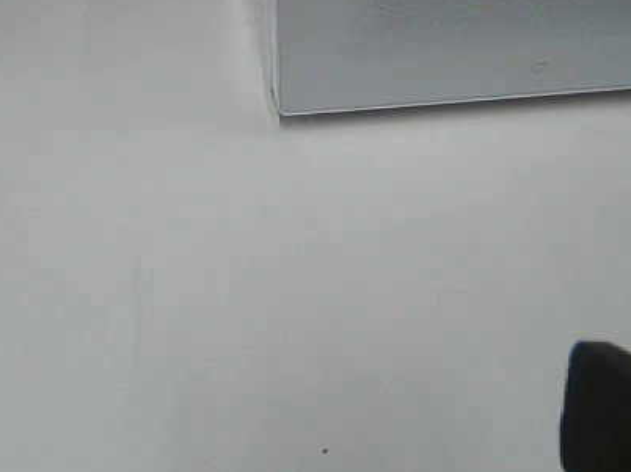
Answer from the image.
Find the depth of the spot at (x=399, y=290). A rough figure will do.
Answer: 45 centimetres
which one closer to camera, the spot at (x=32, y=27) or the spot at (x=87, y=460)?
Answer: the spot at (x=87, y=460)
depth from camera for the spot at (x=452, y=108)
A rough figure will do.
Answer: 55 centimetres
